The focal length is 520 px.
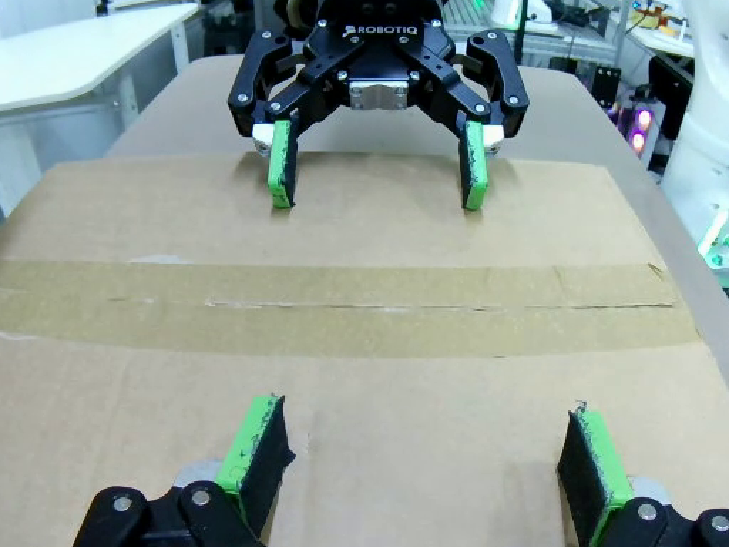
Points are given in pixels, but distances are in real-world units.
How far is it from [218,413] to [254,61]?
189 millimetres

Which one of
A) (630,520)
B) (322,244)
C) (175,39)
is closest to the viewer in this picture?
(630,520)

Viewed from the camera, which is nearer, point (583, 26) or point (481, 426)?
point (481, 426)

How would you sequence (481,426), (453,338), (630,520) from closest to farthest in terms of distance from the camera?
(630,520), (481,426), (453,338)

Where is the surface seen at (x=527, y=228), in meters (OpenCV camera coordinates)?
(0.077, -0.022, 0.235)

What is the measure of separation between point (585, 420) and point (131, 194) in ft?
0.772

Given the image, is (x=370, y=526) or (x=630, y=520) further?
(x=370, y=526)

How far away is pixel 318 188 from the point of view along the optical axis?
258 millimetres

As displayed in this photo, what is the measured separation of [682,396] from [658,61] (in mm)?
2197

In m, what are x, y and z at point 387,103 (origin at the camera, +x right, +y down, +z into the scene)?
(0.012, -0.090, 0.262)

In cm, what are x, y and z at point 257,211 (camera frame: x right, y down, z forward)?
(-5.1, -2.9, 23.9)

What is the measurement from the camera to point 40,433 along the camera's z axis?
0.145 metres

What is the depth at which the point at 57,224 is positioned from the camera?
232mm

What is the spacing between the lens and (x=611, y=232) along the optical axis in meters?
0.231

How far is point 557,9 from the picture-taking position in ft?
5.028

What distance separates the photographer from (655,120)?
72.69 inches

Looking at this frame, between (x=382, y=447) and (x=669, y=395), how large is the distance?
0.105 m

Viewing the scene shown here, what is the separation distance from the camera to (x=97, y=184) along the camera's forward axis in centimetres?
26.0

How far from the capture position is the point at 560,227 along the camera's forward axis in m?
0.235

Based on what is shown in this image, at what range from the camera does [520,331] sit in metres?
0.185

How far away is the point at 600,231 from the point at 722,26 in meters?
0.456

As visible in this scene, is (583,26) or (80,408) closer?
(80,408)

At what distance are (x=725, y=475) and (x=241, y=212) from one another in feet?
0.744
